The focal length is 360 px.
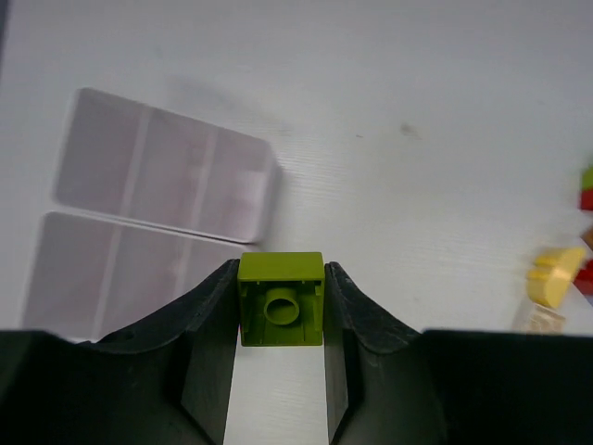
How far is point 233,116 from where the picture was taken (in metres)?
0.40

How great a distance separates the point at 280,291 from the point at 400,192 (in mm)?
283

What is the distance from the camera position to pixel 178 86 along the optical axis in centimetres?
40.7

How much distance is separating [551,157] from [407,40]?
0.643ft

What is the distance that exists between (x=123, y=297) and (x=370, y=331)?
293 mm

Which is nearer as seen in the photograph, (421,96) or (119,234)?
(119,234)

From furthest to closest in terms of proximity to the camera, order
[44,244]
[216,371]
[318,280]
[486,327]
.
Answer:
[486,327]
[44,244]
[318,280]
[216,371]

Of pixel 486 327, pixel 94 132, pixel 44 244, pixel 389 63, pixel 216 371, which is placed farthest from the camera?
pixel 389 63

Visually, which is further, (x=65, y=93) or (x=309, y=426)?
(x=65, y=93)

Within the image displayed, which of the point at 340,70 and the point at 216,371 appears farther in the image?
the point at 340,70

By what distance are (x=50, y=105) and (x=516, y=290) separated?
551 millimetres

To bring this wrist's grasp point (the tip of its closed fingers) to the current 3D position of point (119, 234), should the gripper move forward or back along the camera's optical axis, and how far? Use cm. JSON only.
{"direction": "forward", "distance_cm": 14.4}

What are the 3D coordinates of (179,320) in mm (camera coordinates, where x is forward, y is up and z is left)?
(86, -22, 27)

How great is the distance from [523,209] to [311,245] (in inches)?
8.73

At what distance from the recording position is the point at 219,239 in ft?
1.16

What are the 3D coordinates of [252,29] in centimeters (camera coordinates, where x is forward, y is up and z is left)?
(40.6, 22.5, 4.6)

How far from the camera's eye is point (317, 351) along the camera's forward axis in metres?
0.37

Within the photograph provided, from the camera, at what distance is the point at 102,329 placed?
29.1 centimetres

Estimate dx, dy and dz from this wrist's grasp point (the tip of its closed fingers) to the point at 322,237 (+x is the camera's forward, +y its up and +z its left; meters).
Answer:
(0.233, 0.007, -0.037)

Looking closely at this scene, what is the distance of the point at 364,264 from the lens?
377mm

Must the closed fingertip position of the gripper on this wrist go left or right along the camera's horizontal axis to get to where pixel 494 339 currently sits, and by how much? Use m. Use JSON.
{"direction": "right", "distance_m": 0.024}

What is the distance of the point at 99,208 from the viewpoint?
318 mm

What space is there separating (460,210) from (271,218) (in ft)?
0.65

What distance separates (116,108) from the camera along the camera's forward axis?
0.30 m

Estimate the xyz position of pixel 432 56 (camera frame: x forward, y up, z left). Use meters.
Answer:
(0.389, 0.186, -0.151)

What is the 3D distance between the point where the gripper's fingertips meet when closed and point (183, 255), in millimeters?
209

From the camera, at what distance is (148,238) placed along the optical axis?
325 millimetres
